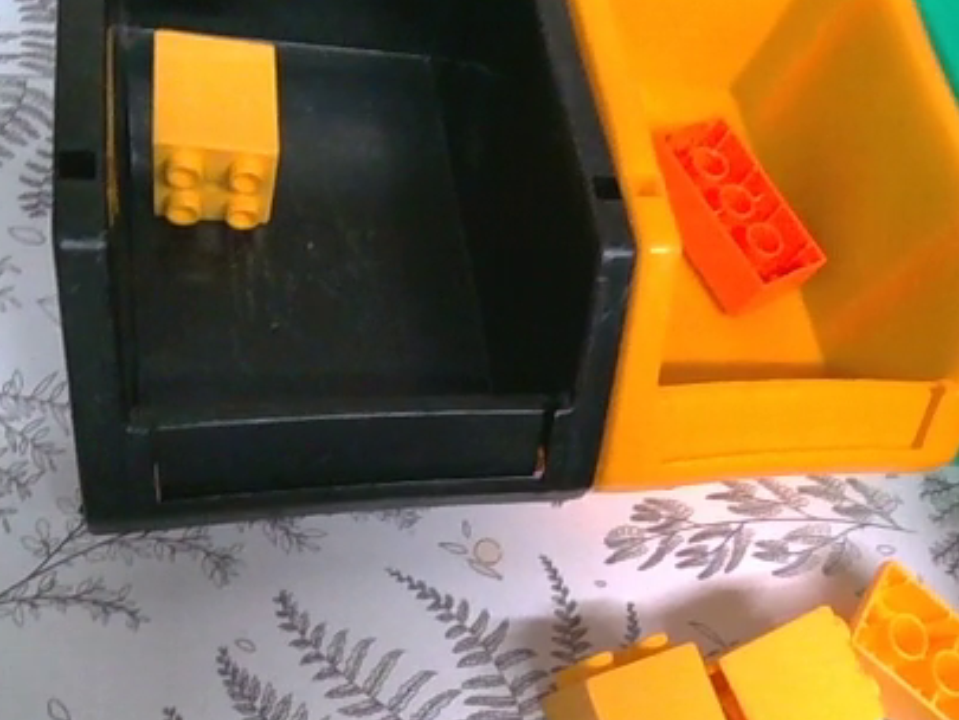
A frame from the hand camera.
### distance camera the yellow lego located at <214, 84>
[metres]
0.245

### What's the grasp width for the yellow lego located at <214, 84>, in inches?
1.2

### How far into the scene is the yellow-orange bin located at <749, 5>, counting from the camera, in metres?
0.315

